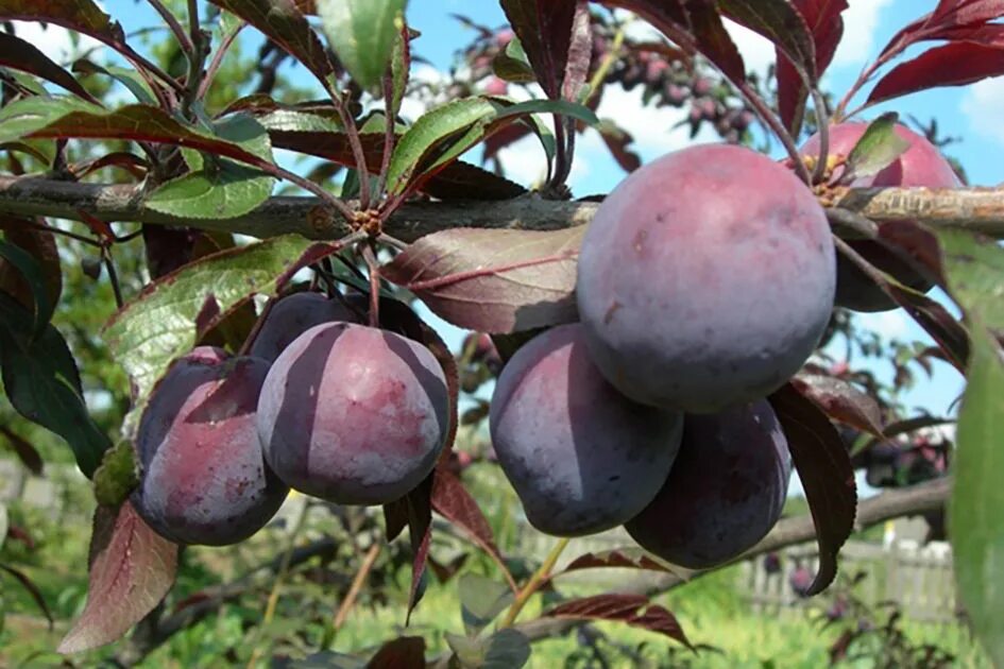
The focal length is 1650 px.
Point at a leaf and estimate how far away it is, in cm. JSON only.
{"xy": [189, 296], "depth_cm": 33.7}
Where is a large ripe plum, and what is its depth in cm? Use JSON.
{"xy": [705, 279], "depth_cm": 29.7}
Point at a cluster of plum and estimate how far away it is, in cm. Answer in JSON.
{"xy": [684, 353], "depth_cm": 29.8}
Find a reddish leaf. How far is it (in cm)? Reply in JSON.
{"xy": [820, 475], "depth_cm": 36.7}
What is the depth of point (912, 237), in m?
0.302
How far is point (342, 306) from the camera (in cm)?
40.3
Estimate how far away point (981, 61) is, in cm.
40.1
